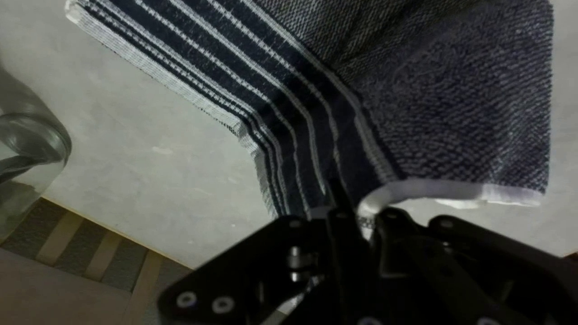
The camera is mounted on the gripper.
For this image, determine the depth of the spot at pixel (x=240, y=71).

Around 30.7 centimeters

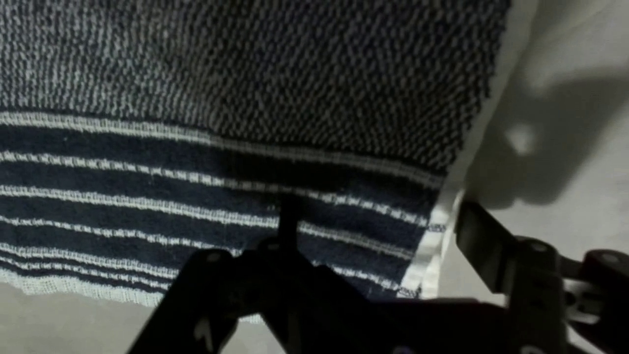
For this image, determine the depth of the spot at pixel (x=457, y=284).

Around 19.4 centimeters

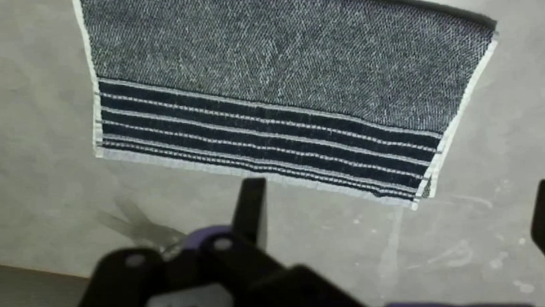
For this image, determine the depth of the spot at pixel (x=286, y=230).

Around 70.0 centimeters

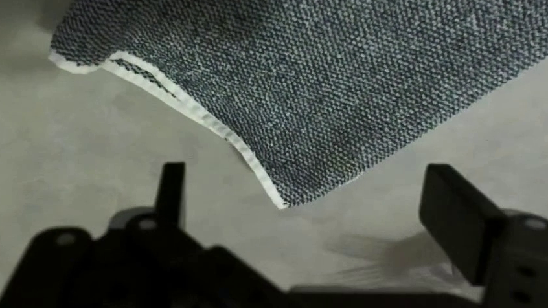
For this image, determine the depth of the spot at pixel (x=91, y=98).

Around 33.7 centimeters

